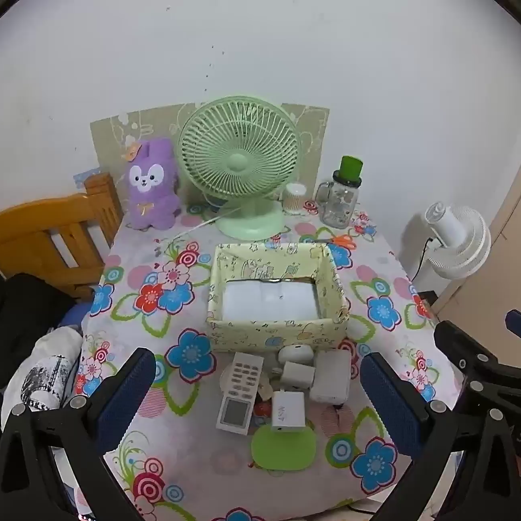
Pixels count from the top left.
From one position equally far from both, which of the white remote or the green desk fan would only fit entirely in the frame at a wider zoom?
The green desk fan.

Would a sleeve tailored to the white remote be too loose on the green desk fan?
No.

